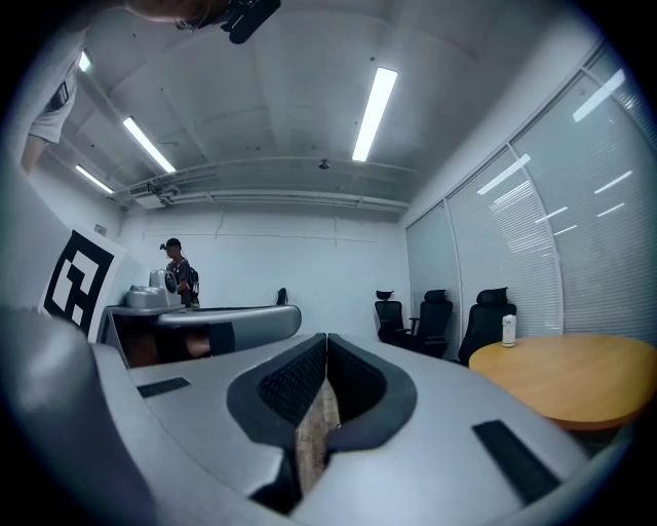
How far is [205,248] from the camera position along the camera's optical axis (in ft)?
8.52

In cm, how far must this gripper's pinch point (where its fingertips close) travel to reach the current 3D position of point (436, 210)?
243.5

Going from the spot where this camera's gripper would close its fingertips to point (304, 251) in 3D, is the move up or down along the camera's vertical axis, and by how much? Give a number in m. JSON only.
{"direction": "up", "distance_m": 0.206}

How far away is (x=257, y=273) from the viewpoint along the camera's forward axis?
2581 millimetres

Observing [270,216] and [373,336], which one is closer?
[373,336]

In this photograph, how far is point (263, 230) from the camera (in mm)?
2774

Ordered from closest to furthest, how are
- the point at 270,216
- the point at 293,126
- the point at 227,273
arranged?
the point at 293,126, the point at 227,273, the point at 270,216

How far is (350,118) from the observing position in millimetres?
1894

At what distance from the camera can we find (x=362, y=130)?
1.39 m

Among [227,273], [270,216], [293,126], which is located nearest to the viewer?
[293,126]

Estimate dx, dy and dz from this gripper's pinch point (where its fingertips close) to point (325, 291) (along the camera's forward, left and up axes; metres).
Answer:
(2.506, 0.052, -0.489)

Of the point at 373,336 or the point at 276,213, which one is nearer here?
the point at 373,336

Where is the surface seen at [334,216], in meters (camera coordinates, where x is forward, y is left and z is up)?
(2.964, -0.093, 0.854)

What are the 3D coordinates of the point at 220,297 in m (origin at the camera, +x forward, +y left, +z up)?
(2.420, 1.980, -0.685)

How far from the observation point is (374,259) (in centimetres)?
279.7

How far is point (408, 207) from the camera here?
2.55 metres

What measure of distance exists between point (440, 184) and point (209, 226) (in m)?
4.14

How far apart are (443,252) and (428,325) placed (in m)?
0.96

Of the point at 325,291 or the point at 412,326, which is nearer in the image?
the point at 412,326

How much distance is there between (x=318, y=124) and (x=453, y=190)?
222.2cm

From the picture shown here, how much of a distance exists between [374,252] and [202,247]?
134.09 inches

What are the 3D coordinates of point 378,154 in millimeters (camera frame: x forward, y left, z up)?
(2404, -882, 1897)

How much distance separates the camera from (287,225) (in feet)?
9.31

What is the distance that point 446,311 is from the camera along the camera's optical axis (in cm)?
149.9

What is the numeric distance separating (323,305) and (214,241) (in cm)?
247.5

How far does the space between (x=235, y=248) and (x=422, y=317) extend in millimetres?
3293

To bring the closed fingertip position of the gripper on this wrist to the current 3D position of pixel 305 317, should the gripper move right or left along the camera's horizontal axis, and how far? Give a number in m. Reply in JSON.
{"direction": "left", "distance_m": 0.396}
